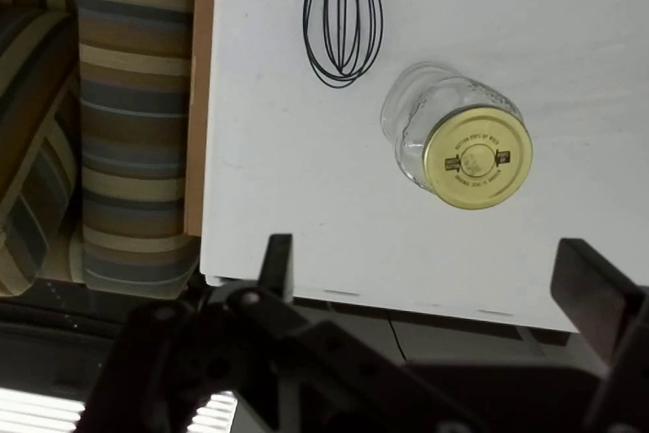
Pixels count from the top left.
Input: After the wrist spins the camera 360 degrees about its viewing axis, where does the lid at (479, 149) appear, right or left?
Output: right
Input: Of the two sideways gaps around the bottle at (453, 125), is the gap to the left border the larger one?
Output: yes
